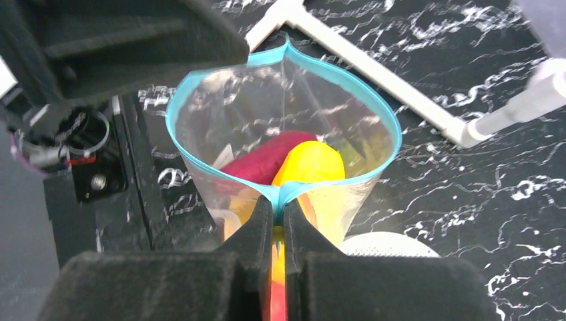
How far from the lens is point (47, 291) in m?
0.376

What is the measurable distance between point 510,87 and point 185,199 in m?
0.564

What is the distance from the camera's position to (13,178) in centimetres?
41.4

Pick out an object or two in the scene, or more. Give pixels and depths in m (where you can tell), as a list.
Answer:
- teal-blue zipper strip [277, 192]: 0.136 m
- open zip-top bag [227, 114]

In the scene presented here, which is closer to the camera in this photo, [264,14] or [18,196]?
[18,196]

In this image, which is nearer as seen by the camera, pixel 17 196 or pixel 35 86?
pixel 35 86

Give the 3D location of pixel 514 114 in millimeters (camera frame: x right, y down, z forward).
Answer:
(276, -58, 342)

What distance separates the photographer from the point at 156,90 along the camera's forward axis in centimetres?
46.3

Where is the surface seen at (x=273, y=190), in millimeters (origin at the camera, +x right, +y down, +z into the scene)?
(-5, 13, 137)

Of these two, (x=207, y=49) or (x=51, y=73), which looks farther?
(x=207, y=49)

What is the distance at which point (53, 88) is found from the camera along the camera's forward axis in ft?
0.331

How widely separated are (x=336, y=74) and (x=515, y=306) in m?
0.421

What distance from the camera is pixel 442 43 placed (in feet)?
1.669

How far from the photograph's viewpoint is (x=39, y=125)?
0.310m

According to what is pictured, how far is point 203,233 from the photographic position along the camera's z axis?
1.329 ft

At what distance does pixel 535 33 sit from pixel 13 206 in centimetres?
89.9

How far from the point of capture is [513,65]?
501 millimetres

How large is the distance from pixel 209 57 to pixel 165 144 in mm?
346
